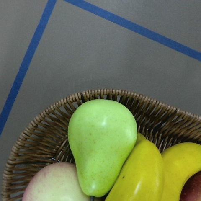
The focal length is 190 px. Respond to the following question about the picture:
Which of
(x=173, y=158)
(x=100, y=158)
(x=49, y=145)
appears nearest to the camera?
(x=100, y=158)

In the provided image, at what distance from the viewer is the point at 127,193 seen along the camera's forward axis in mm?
156

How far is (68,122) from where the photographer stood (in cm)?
23.2

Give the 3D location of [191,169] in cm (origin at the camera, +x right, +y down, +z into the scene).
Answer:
(8.9, 6.7, 18.8)

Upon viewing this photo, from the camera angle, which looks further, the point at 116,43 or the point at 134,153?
the point at 116,43

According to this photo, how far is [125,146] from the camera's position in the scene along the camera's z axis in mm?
173

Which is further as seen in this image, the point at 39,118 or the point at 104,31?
the point at 104,31

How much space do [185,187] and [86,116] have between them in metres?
0.12

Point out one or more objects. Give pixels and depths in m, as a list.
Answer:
- basket (104, 92): 0.207 m

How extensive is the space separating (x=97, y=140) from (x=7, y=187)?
0.397 ft

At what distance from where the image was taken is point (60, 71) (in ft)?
0.80

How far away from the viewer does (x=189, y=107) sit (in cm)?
25.0

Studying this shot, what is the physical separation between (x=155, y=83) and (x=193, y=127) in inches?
2.73

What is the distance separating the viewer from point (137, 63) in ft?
0.81

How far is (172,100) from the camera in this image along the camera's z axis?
0.818 ft

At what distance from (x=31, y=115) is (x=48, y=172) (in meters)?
0.09

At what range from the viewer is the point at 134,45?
0.24 meters

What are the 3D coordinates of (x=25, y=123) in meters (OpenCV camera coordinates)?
(-0.096, 0.029, 0.247)
